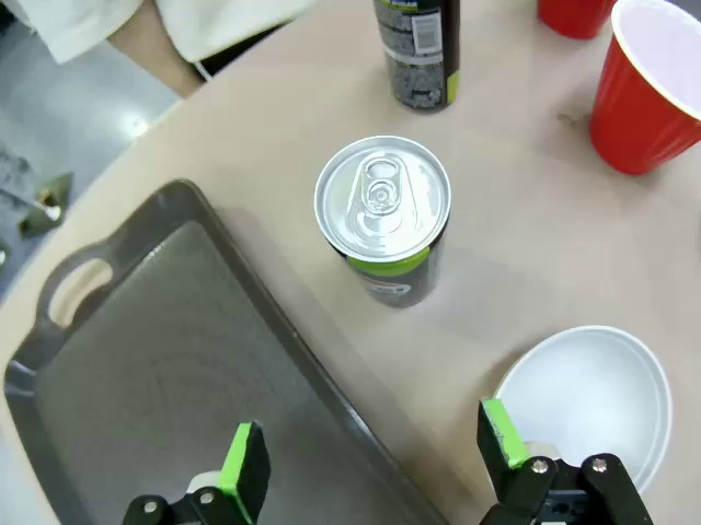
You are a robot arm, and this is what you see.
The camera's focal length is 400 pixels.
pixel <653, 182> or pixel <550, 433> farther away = pixel <653, 182>
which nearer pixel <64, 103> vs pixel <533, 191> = pixel <533, 191>
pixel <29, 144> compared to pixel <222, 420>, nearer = pixel <222, 420>
